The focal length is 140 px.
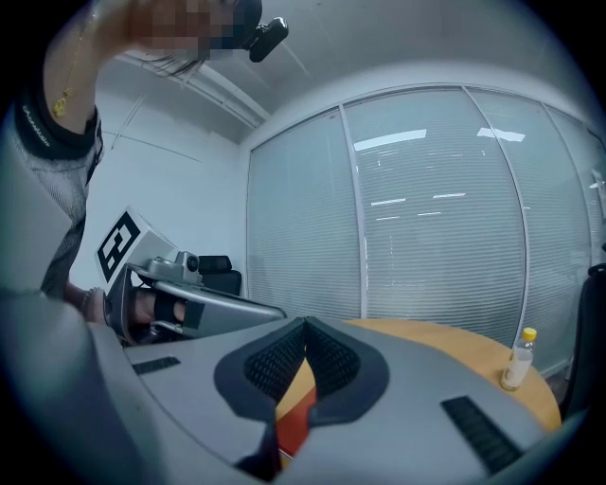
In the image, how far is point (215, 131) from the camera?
4.046 feet

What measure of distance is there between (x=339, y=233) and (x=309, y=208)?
11.39 inches

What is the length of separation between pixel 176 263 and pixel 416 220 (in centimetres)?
94.7

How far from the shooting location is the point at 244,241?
131.3 centimetres

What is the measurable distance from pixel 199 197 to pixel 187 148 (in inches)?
21.03

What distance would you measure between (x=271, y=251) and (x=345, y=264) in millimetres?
610

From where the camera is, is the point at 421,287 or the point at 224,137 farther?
the point at 224,137

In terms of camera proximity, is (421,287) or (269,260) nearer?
(421,287)

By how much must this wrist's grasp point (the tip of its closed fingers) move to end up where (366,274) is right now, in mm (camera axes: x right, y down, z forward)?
(375, 124, 691)

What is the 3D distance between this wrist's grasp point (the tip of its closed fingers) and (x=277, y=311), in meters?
0.015

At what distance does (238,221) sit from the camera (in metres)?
1.374

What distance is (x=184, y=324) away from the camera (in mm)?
76

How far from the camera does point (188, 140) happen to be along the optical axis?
3.296 ft

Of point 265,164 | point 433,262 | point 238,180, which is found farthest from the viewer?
point 238,180

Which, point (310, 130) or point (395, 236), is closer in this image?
point (395, 236)

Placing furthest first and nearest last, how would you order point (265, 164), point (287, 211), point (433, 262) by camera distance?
point (265, 164) → point (287, 211) → point (433, 262)

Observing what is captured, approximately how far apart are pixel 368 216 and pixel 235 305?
862 millimetres

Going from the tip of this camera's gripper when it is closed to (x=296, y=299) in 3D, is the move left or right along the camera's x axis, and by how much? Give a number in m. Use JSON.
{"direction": "left", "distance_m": 0.051}

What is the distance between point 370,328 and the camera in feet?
2.062

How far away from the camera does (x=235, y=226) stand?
1391 millimetres

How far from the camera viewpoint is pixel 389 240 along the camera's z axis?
0.747 metres

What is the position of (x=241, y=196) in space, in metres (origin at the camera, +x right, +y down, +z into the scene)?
(-0.650, -0.496, 1.372)

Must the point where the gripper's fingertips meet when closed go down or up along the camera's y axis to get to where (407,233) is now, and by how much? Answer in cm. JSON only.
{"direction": "up", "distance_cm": 11.4}

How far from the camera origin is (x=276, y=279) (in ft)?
3.686

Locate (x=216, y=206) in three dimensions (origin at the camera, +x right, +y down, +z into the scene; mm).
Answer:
(-900, -391, 1297)

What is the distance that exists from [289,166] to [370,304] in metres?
1.198

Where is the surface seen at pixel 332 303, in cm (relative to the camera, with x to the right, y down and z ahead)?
(18.6, 39.1, 89.3)
